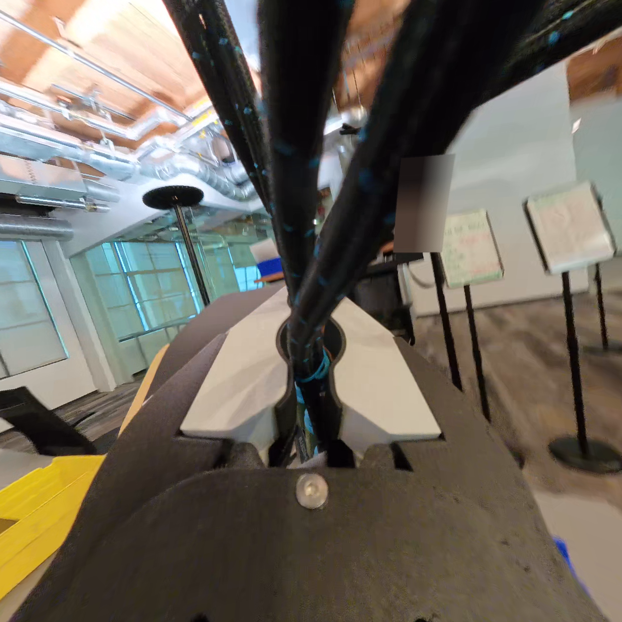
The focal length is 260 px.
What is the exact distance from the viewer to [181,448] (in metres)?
0.060

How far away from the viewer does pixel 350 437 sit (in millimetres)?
72

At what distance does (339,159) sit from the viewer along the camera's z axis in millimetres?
3663

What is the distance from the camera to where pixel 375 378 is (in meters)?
0.078

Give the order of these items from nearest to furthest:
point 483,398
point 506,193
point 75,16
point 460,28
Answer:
point 460,28, point 483,398, point 75,16, point 506,193

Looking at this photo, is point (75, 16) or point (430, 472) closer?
point (430, 472)

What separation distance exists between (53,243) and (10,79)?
2.903 m

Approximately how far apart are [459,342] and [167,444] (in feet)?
10.965

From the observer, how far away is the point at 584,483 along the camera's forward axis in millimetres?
1099

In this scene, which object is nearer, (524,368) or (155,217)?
(524,368)

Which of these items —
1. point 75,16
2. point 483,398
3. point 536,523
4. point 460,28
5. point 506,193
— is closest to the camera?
point 460,28

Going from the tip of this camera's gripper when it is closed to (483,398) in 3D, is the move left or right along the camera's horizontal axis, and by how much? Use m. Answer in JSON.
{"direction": "right", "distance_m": 0.846}

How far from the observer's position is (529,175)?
11.047 feet

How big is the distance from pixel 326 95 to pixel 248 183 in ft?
13.786

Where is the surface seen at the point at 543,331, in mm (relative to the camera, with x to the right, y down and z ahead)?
(2376, 207, 2663)

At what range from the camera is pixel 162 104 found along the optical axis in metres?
2.426

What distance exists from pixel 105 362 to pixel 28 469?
175.02 inches

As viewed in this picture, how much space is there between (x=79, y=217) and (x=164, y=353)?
499.4cm

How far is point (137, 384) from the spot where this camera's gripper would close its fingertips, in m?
5.583

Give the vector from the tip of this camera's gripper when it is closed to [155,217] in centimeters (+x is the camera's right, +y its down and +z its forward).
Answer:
(-211.6, -126.1, 340.9)

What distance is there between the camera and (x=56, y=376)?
4283mm

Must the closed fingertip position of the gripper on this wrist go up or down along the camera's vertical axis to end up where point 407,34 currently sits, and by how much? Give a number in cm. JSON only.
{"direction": "up", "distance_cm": 1.6}

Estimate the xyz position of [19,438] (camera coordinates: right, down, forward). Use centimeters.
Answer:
(-377.1, 164.5, 337.7)

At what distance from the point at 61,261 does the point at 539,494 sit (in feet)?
19.976

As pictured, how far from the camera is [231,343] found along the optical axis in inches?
3.56

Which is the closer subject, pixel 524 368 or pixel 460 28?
pixel 460 28

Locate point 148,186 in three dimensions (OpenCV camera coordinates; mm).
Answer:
(-2119, -1625, 3396)
